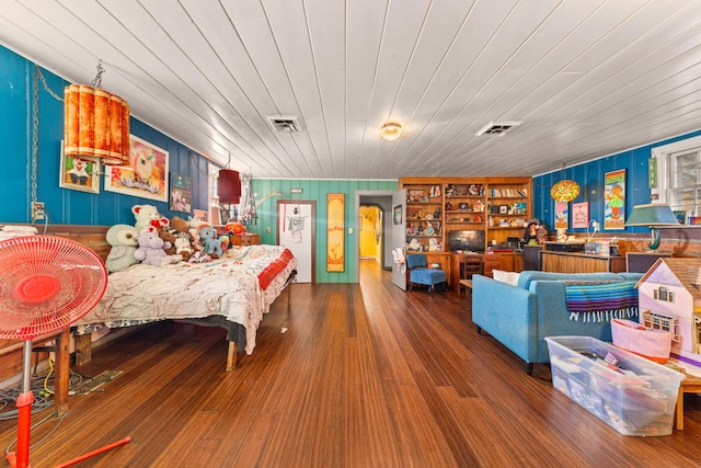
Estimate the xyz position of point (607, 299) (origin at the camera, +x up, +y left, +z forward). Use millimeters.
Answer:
(-490, -1915, 1971)

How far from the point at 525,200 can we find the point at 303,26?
5.70m

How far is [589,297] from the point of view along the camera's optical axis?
1.96 meters

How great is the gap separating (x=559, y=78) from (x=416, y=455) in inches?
106

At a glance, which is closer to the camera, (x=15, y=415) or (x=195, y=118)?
(x=15, y=415)

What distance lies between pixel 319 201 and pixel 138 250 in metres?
3.60

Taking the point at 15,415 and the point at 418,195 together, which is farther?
the point at 418,195

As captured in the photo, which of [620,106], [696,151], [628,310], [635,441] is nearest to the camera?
[635,441]

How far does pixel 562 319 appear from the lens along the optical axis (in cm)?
197

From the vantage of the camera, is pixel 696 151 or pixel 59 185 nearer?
pixel 59 185

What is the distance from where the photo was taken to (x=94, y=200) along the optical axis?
241 cm

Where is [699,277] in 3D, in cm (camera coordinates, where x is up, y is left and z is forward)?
(-28, -219, 166)

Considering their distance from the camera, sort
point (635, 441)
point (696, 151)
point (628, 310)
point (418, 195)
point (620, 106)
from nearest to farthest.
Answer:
point (635, 441), point (628, 310), point (620, 106), point (696, 151), point (418, 195)

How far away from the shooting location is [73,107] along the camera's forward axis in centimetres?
170

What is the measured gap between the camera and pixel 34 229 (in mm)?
1733

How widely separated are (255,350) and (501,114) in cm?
329

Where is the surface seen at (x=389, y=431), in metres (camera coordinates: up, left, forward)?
(-1.06, -0.21, 1.42)

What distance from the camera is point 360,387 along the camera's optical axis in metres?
1.83

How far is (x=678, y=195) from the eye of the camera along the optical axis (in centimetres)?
314

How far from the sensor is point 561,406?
1637 millimetres

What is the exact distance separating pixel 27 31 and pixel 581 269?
20.1 feet

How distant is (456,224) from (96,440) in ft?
18.9

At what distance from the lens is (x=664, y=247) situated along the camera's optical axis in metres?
3.17
